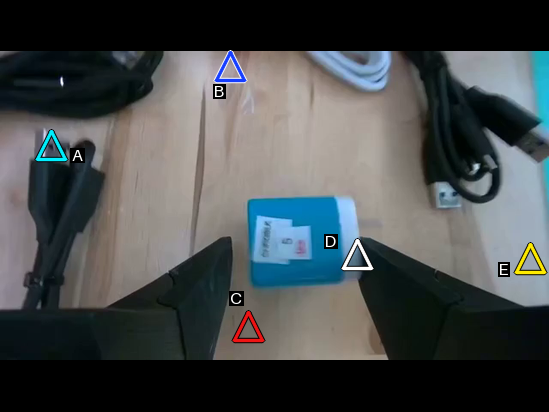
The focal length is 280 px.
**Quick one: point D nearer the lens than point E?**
yes

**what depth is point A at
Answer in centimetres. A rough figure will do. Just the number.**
11

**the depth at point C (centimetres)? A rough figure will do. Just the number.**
12

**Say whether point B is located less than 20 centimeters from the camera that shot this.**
yes

